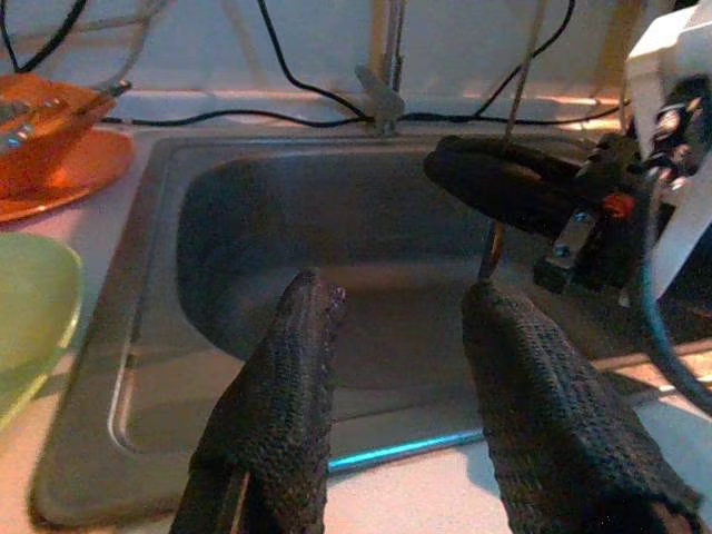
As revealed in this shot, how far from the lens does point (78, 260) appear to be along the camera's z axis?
0.225 m

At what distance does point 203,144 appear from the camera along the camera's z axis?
18.34 inches

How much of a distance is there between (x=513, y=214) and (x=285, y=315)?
0.511ft

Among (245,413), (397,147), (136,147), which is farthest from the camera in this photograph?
(397,147)

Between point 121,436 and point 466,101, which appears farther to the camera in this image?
point 466,101

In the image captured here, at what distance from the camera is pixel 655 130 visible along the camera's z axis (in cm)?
14.9

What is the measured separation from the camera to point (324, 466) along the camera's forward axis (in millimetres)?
65

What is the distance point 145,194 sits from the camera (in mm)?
352

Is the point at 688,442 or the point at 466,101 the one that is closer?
the point at 688,442

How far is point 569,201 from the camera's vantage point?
18.4 centimetres

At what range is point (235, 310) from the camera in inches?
18.50

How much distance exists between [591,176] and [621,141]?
0.026 m

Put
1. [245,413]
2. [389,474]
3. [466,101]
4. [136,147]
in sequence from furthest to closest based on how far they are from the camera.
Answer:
[466,101]
[136,147]
[389,474]
[245,413]

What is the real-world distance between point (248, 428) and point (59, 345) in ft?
0.517

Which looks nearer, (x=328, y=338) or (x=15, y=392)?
(x=328, y=338)

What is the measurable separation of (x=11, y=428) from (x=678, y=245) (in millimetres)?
242

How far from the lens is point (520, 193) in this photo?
0.201 m

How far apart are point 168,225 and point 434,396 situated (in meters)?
0.226

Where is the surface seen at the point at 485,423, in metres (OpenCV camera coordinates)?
(0.024, 0.030, 0.084)

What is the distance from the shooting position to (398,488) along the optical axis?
0.149 metres

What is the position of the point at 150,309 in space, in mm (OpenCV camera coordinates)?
(-105, 22, 225)

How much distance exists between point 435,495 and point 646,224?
0.115m

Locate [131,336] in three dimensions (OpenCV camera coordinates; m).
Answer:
(-0.105, 0.032, 0.206)
